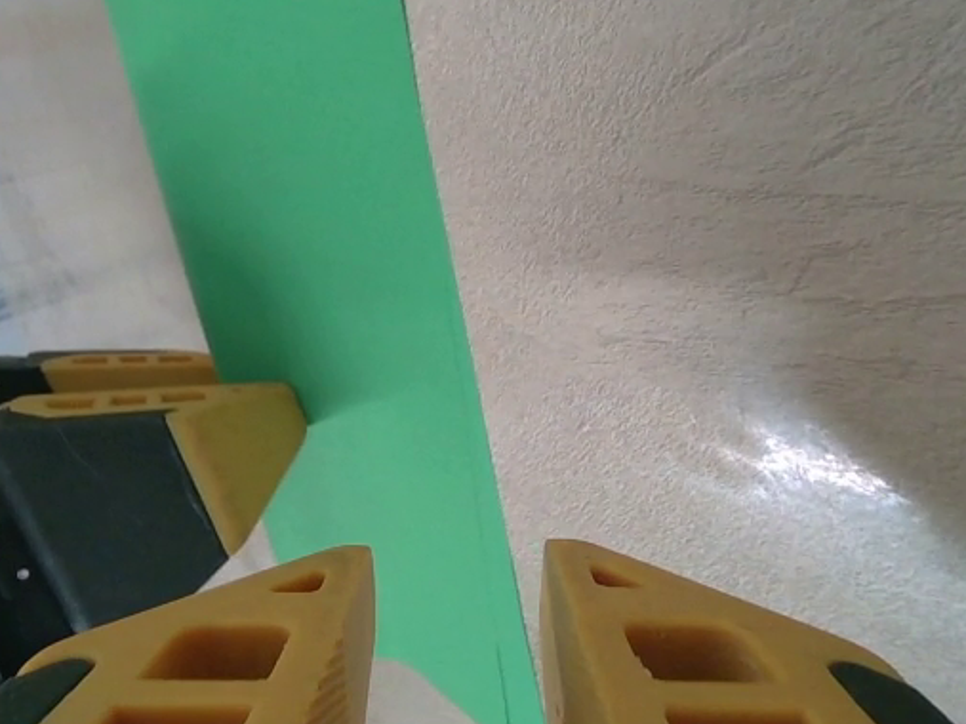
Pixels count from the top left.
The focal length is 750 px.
Q1. How should I move, left or right, to get my gripper in line with the green sheet at pixel (265, 54)? Reply in plain English.
A1. Left, as far as I can tell.

Q2. up/down in my cam frame to face the green sheet at pixel (265, 54)
Reply in plain English.
A2. Looks like up.

Q3. how far ahead along the gripper direction is the green sheet at pixel (265, 54)
Reply in plain English.
A3. Approximately 9.4 centimetres.

